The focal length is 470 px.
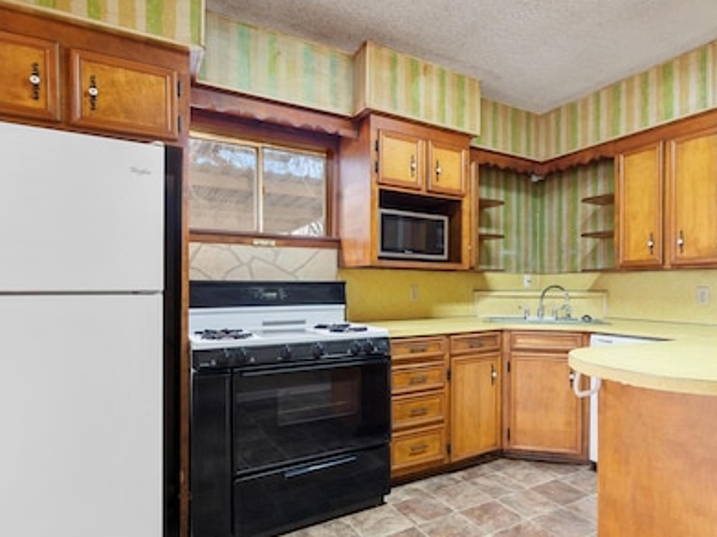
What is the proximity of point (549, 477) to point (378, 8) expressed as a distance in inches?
110

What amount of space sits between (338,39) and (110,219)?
169 centimetres

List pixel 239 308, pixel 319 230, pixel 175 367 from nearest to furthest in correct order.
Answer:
1. pixel 175 367
2. pixel 239 308
3. pixel 319 230

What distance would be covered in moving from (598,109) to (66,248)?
3.27 m

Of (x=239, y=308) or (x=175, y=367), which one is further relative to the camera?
(x=239, y=308)

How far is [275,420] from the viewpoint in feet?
7.36

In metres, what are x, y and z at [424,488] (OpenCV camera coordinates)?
(0.39, 1.26, 2.65)

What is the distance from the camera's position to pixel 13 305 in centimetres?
171

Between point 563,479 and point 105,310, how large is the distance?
2.51m

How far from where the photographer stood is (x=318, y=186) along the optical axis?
10.4ft

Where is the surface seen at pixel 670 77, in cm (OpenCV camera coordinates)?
(194, -119, 273)

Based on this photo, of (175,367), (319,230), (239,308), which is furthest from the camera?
(319,230)

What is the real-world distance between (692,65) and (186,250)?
298 centimetres

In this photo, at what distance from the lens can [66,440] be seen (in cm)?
177

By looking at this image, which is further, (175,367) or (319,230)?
(319,230)

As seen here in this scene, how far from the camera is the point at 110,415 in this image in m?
1.83

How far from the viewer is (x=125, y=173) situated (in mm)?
1873

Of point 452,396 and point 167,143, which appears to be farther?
point 452,396

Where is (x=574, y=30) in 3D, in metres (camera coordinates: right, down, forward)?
(1.22, -1.33, 2.54)

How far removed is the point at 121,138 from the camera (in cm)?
215

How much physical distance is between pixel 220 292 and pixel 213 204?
55cm

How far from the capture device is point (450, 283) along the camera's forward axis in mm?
3575

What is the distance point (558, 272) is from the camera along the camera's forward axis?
12.4 feet
